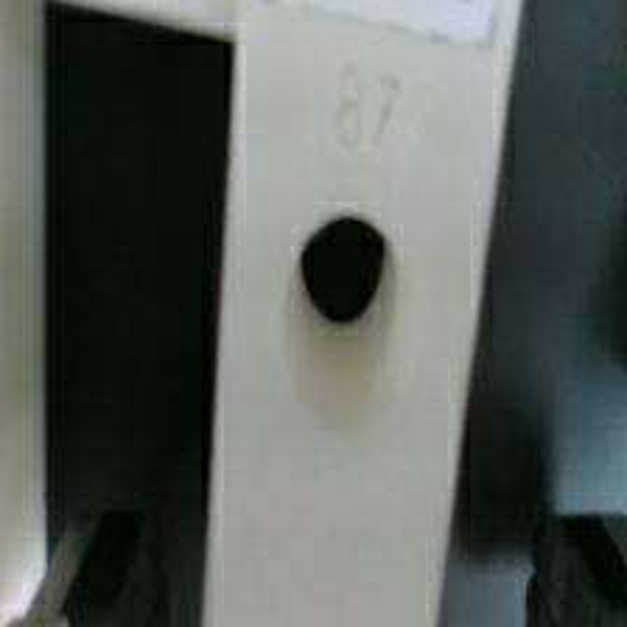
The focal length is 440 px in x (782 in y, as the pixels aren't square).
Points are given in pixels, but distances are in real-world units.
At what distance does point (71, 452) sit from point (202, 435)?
0.026 m

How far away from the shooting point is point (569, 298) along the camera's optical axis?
0.081 m

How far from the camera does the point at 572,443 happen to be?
85 millimetres

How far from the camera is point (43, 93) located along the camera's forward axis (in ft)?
0.257

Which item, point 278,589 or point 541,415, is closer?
point 278,589

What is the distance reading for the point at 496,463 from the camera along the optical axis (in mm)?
86

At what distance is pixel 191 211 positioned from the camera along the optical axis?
81 millimetres

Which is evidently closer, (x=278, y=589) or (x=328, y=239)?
(x=278, y=589)

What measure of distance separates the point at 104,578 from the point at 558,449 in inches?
3.22

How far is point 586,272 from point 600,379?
1.2cm

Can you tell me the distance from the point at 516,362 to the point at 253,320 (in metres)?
0.054

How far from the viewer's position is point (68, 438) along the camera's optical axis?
0.087 m

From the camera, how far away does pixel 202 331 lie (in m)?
0.083

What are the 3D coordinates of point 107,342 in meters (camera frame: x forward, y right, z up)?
(0.084, -0.040, -0.004)

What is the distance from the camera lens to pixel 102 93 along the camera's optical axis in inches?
3.08

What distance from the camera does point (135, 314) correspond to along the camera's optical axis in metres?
0.083

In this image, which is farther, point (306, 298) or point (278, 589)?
point (306, 298)

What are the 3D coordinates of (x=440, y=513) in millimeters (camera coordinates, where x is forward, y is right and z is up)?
(55, 15, -14)

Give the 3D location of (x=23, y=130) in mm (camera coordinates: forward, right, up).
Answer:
(78, -52, 18)

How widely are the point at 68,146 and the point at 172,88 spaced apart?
0.020 meters
